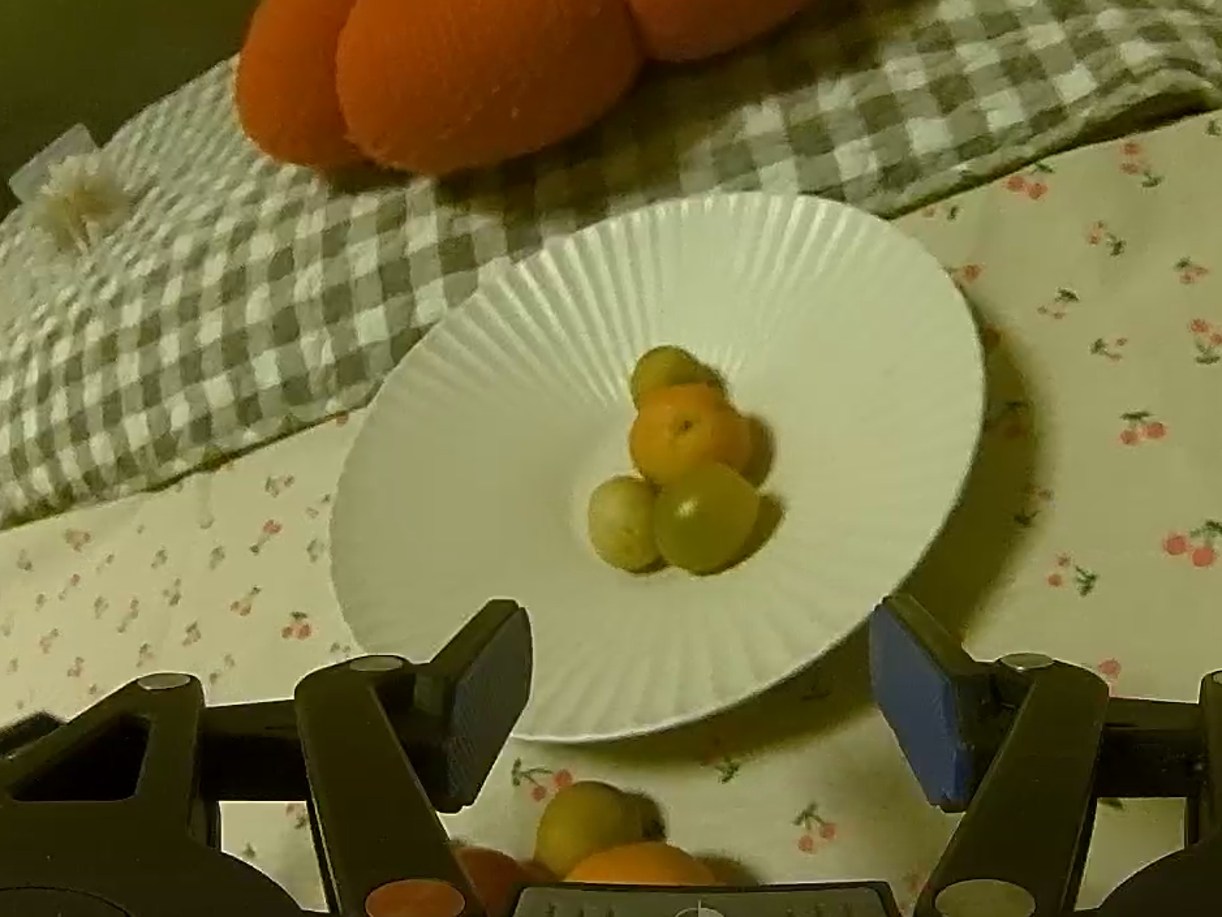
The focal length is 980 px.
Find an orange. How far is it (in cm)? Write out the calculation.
Pixel: (683, 429)
Edges: (628, 444), (748, 419)
Size in the image = √((748 - 628)² + (444 - 419)²) = 123 px
Real size ≈ 3.8 cm
Distance from the camera = focal length × real size / size in the image = 980 × 3.8 / 123 = 30.3 cm
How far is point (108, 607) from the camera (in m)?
0.404
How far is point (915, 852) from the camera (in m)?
0.210
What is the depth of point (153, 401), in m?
0.439
